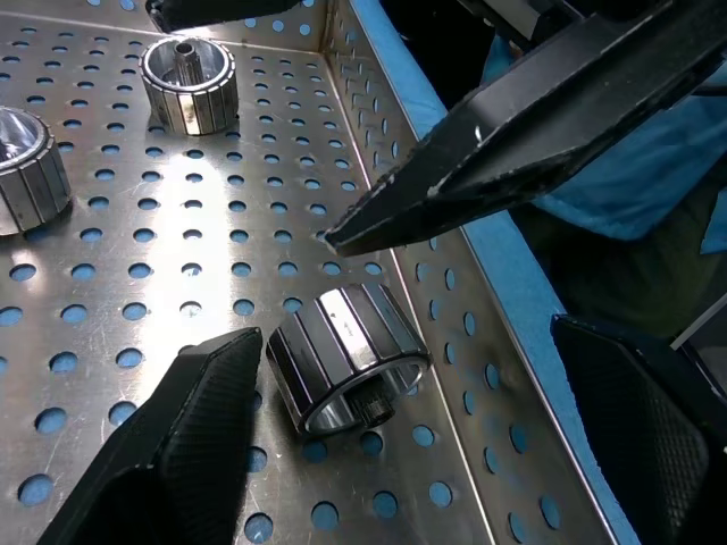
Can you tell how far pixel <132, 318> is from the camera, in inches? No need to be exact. Roughly 5 inches.
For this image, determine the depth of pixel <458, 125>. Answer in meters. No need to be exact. Pixel <458, 125> sits about 0.07 meters away.
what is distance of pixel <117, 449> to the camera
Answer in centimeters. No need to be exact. 6 centimeters.
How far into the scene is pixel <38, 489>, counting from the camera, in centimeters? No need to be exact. It's about 10 centimeters away.
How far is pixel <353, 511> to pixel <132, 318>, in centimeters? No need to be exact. Estimated: 8 centimeters.
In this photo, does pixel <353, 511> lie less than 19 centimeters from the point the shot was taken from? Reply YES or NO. YES
